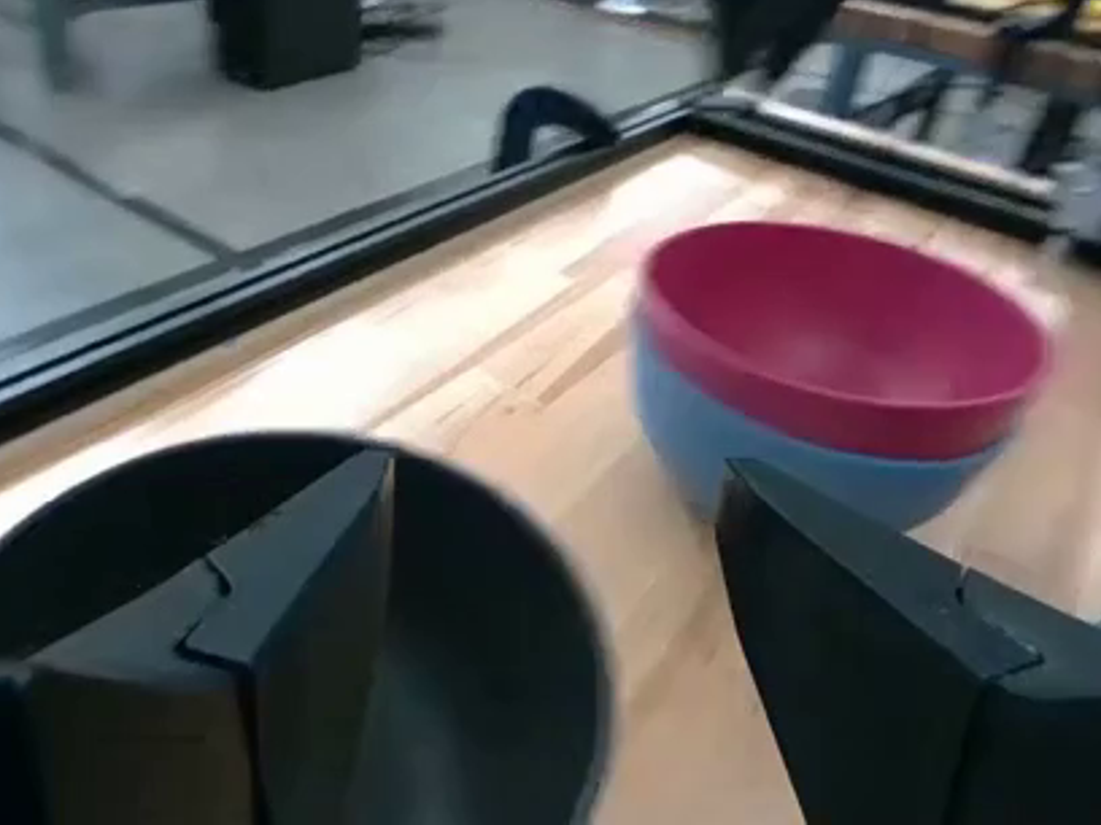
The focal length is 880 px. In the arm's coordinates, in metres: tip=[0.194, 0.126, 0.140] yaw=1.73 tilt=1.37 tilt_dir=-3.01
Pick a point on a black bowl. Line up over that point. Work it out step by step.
Black bowl: at (487, 540)
Spot straight below the gripper: below the image
Error right in the image ≈ -0.001 m
Error up in the image ≈ 0.099 m
Image right, in the arm's axes = (cos(yaw), sin(yaw)) = (cos(1.73), sin(1.73)) = (-0.159, 0.987)
Image up, in the arm's axes = (-sin(yaw), cos(yaw)) = (-0.987, -0.159)
Move = error right × image right + error up × image up = -0.001 × (-0.159, 0.987) + 0.099 × (-0.987, -0.159) = (-0.098, -0.017) m
New position = tip + move = (0.194, 0.126) + (-0.098, -0.017) = (0.096, 0.109) m
Length of the move = √((-0.098)² + (-0.017)²) = 0.099 m
Lined up before the move (within 0.02 m)? 0.099 ≥ 0.02, so no
